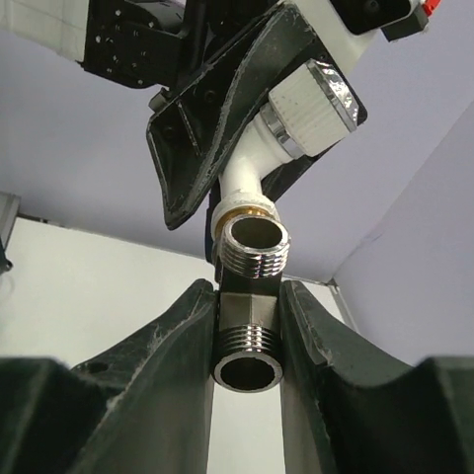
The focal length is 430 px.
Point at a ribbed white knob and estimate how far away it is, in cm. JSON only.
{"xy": [312, 99], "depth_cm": 18.0}
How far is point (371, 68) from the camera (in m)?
0.74
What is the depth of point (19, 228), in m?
0.73
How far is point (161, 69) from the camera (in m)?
0.30
